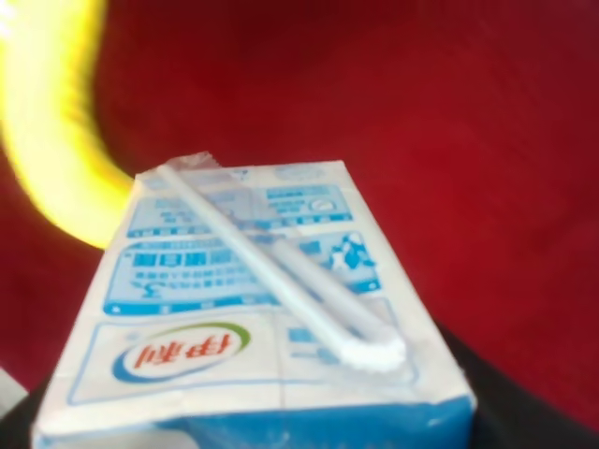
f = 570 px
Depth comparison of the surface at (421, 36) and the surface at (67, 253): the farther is the surface at (67, 253).
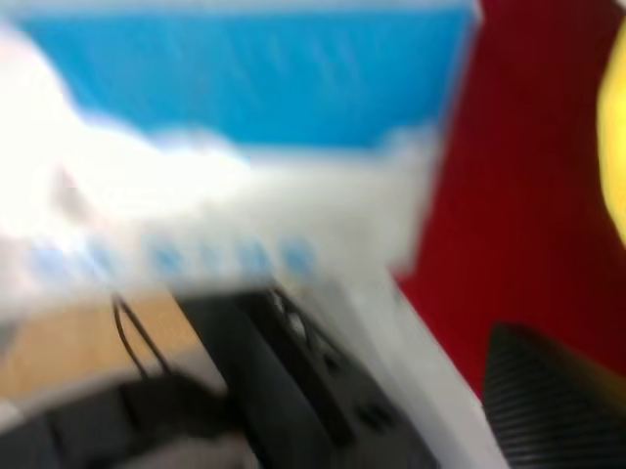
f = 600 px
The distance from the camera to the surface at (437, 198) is 347 millimetres.
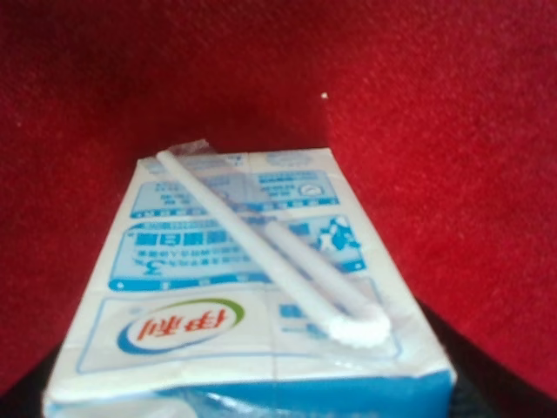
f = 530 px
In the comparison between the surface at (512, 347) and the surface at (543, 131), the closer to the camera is the surface at (543, 131).
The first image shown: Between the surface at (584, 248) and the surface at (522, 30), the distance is 119 millimetres.
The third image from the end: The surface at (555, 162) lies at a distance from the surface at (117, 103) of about 252 millimetres.
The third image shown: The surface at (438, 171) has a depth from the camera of 189 millimetres.
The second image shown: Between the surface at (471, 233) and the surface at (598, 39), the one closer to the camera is the surface at (598, 39).
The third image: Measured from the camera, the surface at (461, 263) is 206 millimetres away.
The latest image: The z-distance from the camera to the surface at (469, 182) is 192 millimetres.
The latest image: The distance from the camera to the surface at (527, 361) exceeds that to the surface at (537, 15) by 62 millimetres.
